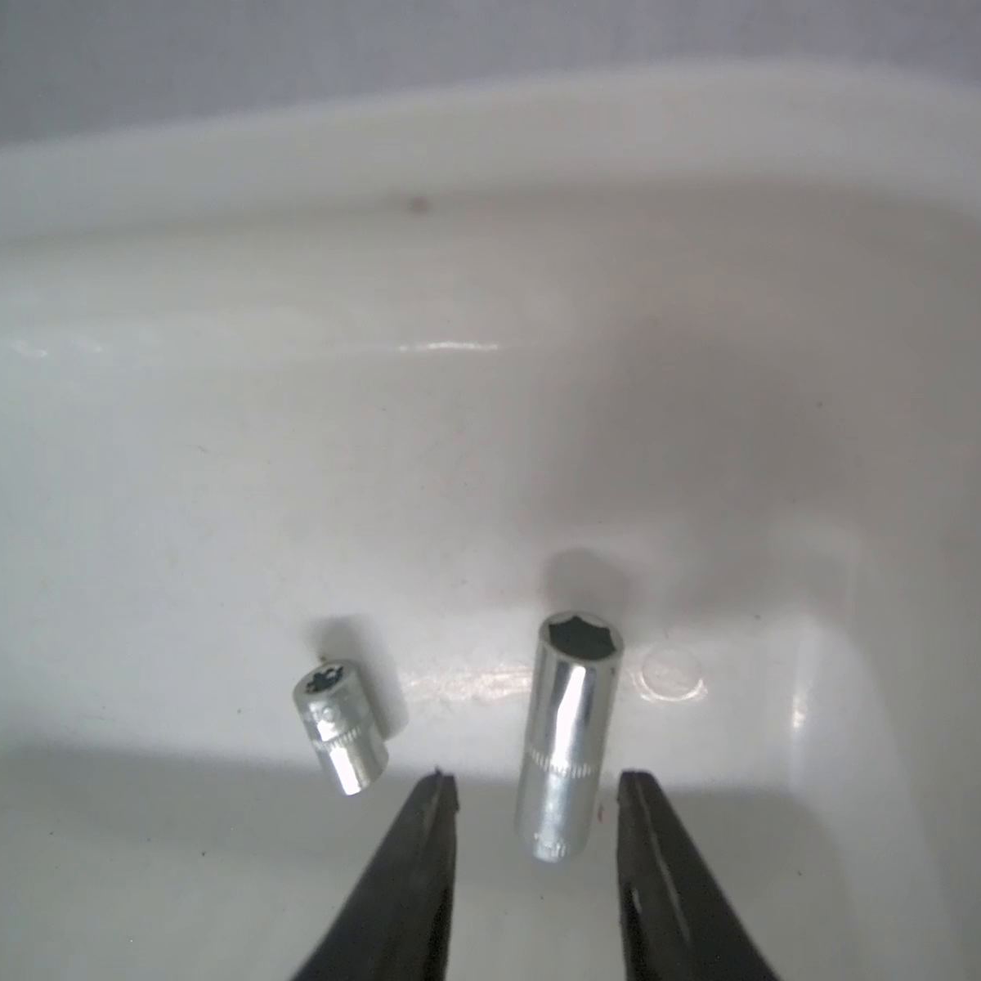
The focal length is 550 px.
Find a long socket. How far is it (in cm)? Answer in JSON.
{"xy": [564, 741], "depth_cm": 10.6}
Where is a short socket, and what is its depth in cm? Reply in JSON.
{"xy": [339, 730], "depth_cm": 12.6}
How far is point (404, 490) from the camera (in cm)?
10.8
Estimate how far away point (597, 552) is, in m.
0.106
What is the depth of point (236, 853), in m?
0.154
